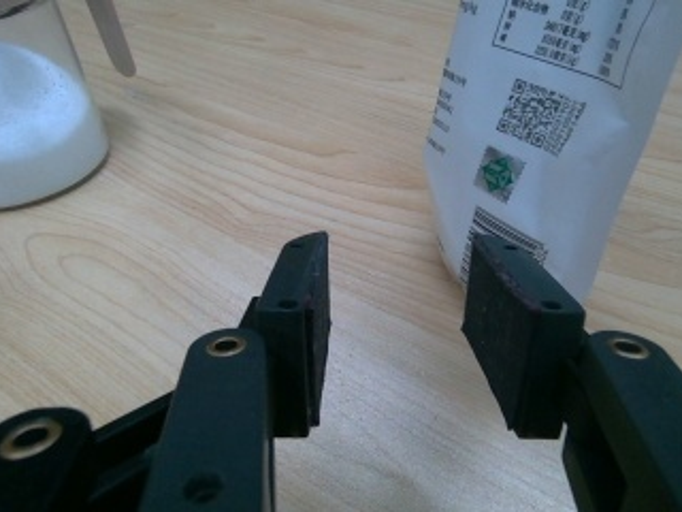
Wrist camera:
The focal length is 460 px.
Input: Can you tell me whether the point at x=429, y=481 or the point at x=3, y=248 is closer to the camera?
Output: That's the point at x=429, y=481.
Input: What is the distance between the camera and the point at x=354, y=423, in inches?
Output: Roughly 5.6 inches.
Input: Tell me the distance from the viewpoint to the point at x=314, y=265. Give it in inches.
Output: I'd say 3.5 inches.
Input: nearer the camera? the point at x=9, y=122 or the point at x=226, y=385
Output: It's the point at x=226, y=385.
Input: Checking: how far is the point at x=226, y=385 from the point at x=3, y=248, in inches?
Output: roughly 7.0 inches
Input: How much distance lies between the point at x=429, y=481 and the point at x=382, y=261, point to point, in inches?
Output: Roughly 3.4 inches in a straight line.
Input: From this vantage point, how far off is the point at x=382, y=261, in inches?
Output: Approximately 7.5 inches.
